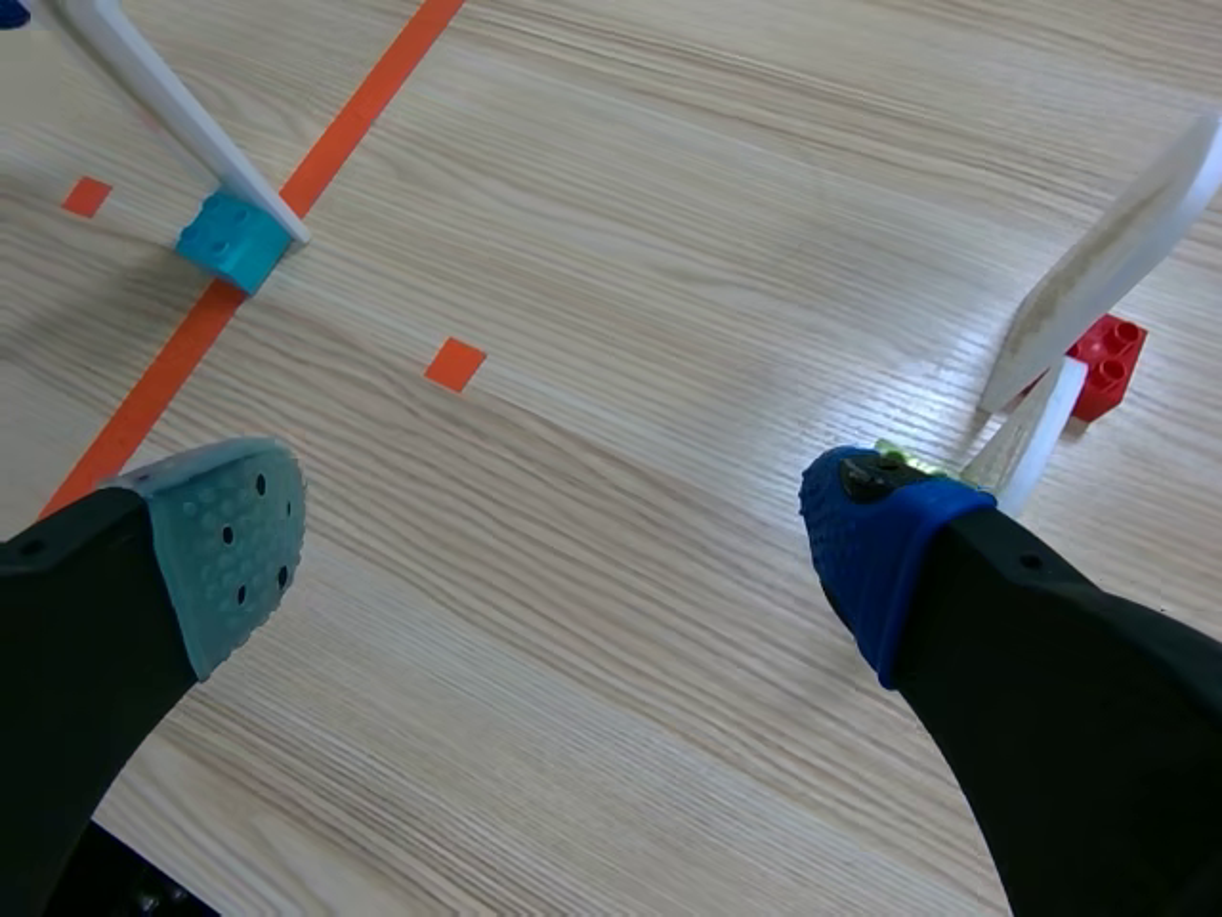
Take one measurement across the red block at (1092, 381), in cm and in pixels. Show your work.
True size ≈ 3.8 cm
Opposite edges: (1079, 417), (1118, 317)
Size in the image = √((1118 - 1079)² + (417 - 317)²) = 107 px
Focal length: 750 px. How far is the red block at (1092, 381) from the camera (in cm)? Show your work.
Distance from the camera = focal length × true size / size in the image = 750 × 3.8 / 107 = 26.6 cm
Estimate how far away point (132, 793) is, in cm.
26.9
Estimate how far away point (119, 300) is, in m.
0.342
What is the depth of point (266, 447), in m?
0.112
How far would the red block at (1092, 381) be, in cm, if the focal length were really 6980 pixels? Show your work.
Distance from the camera = focal length × true size / size in the image = 6980 × 3.8 / 107 = 247.9 cm
